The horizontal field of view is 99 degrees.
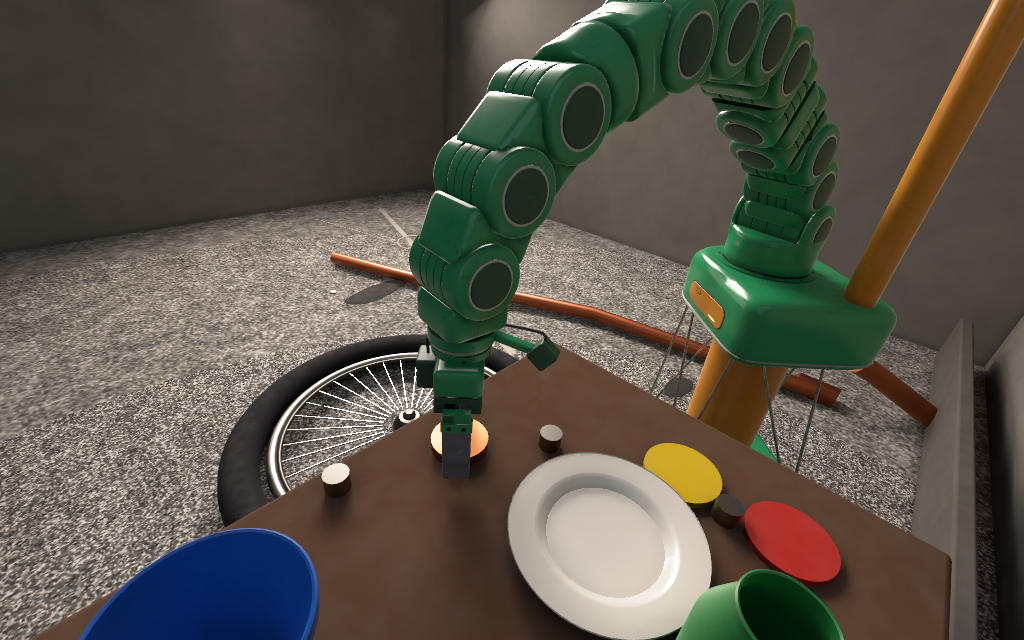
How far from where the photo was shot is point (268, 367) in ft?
6.154

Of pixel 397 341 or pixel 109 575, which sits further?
pixel 397 341

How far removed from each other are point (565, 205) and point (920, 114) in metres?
2.261

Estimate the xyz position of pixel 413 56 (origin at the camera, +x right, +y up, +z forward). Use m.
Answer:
(-0.884, 2.364, 3.962)

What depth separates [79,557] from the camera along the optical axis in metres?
1.148

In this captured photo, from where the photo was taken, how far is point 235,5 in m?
2.928

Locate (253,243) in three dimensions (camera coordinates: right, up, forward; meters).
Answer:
(-1.759, 0.521, 3.006)

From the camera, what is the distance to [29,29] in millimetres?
2351

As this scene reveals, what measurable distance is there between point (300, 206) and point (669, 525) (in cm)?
401.2

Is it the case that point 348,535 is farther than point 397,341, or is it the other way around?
point 397,341

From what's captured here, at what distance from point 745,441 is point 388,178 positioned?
13.112 ft

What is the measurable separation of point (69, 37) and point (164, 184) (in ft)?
2.828

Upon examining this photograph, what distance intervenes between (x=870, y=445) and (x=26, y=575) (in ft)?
8.883

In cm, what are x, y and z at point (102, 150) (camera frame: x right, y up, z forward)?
(-253.7, 105.0, 273.7)

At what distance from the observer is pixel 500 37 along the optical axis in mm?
3723

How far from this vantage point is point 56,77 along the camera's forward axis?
2485 mm

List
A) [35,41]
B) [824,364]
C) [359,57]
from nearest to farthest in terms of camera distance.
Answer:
[824,364]
[35,41]
[359,57]

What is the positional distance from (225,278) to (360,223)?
119.5 centimetres

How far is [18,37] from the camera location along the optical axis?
233.5 centimetres

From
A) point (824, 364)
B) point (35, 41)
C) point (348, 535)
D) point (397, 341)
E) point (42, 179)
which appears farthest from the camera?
point (42, 179)

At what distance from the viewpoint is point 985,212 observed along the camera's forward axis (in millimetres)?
2148

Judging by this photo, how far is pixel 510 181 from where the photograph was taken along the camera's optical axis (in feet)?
1.150

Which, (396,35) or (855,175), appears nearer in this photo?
(855,175)
